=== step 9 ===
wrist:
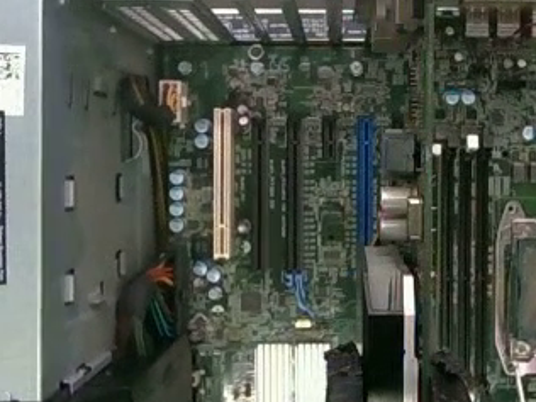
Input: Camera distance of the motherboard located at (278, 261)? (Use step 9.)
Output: Approximately 0.397m
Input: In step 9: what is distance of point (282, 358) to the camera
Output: Approximately 0.394m
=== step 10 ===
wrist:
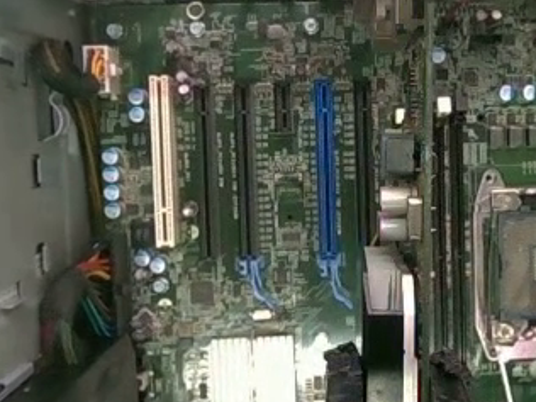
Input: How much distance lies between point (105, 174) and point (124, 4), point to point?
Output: Approximately 0.087m
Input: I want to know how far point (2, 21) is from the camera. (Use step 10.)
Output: Approximately 0.270m
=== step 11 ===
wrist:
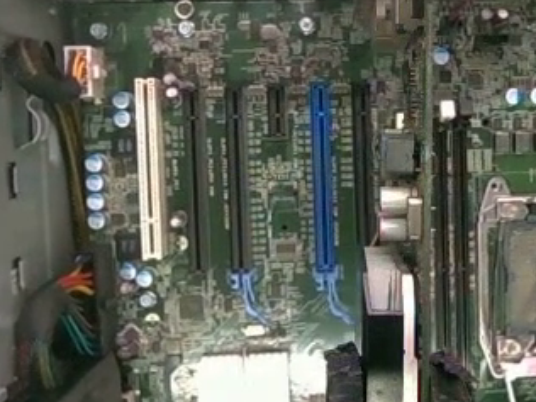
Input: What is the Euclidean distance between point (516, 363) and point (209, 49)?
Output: Approximately 0.218m
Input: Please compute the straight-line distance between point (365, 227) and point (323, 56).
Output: Approximately 0.087m
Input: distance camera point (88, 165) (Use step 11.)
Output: Approximately 0.331m
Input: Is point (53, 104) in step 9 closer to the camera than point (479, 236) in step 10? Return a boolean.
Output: True
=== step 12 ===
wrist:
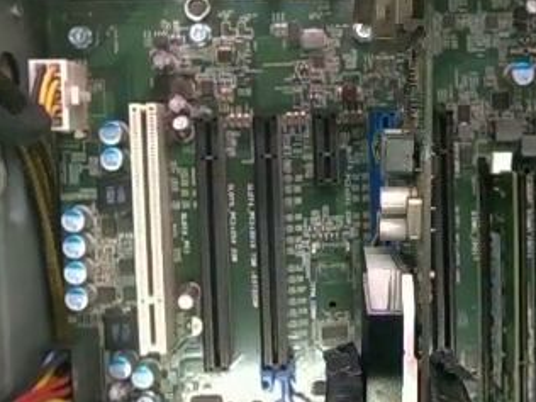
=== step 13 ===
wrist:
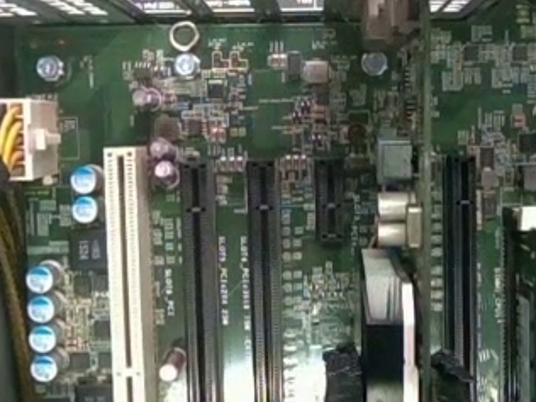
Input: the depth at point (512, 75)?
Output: Approximately 0.203m
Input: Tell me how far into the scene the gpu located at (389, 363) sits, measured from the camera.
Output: Approximately 0.137m
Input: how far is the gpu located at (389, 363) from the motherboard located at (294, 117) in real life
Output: Approximately 0.096m
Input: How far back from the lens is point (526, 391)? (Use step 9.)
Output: Approximately 0.383m
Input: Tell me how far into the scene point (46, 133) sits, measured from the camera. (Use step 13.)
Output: Approximately 0.201m
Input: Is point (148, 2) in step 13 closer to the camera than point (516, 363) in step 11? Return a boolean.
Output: True
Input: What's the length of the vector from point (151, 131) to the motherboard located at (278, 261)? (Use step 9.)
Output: Approximately 0.104m
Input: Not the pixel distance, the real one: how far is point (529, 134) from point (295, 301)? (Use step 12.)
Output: Approximately 0.105m
